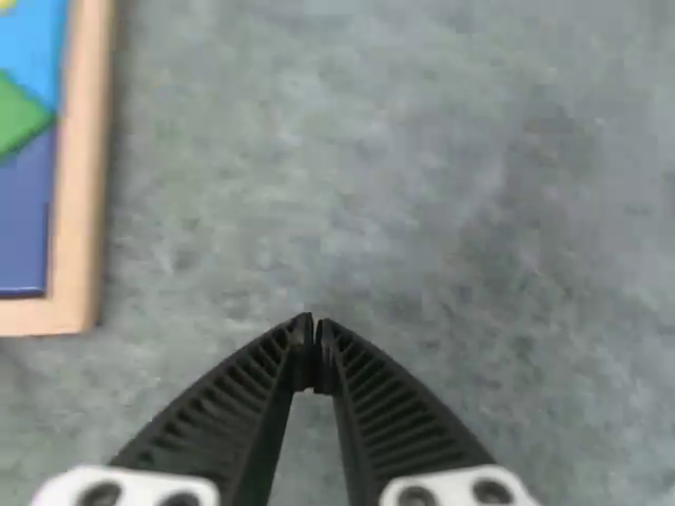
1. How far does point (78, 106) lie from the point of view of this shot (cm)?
Approximately 13.7cm.
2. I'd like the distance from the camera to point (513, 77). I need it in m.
About 0.159m from the camera.
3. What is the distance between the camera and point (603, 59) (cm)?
16.4cm.
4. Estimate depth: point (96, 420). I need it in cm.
That's 12.9cm.
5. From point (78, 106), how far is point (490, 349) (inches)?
It comes to 5.5in.
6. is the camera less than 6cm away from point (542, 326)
No
